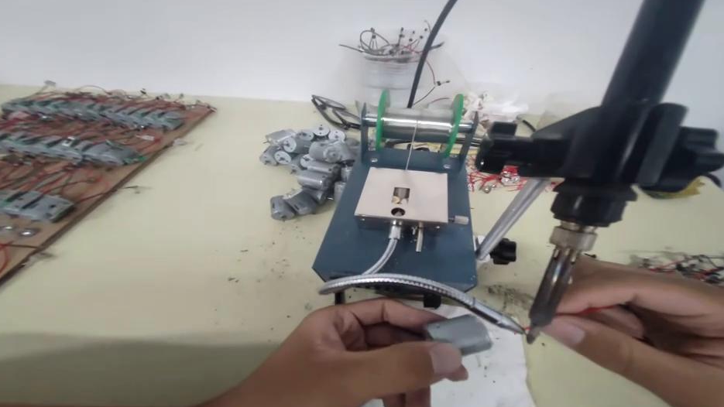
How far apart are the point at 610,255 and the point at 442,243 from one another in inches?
7.93

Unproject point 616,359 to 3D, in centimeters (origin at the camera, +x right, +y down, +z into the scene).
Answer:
(10.7, 8.8, 9.5)

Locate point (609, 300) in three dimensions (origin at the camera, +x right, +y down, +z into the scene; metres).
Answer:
(0.116, 0.061, 0.107)

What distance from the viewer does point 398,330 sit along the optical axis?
0.522 feet

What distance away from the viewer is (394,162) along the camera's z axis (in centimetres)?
24.7

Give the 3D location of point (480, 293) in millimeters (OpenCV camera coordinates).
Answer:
(107, 108, 216)

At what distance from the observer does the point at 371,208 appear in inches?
6.96

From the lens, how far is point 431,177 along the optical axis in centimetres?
19.6

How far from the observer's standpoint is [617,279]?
10.9cm

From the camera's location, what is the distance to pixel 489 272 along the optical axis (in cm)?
22.8

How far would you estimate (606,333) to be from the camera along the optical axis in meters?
0.101

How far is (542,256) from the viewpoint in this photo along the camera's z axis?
238 millimetres

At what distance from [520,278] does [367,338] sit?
159mm

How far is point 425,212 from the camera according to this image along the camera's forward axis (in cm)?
17.1
